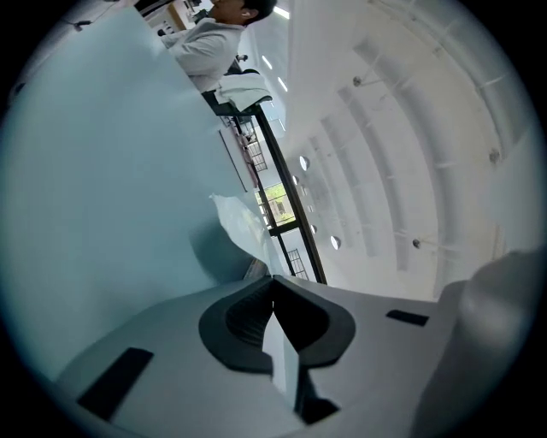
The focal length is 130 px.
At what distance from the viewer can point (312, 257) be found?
0.949 m

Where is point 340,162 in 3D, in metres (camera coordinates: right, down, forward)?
(2.468, -1.926, 4.178)

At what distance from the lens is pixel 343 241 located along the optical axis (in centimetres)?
576.4

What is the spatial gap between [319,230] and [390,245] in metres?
4.025

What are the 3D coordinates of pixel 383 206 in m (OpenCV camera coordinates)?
(3.255, -0.271, 3.103)

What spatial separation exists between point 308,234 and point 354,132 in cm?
396.2

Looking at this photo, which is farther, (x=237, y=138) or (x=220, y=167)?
(x=237, y=138)

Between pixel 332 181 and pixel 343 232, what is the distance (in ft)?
8.067

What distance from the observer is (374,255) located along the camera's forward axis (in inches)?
162.29

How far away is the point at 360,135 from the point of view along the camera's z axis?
2866mm

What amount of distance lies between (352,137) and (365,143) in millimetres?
549

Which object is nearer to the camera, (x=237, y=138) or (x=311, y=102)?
(x=237, y=138)

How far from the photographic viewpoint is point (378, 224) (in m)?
3.561

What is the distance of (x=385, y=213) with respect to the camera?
10.209 ft

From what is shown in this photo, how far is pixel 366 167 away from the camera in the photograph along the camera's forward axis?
3.238 metres

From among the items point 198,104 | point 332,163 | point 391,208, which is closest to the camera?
point 198,104

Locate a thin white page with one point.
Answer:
[241,224]

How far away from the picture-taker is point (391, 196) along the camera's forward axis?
2713 mm
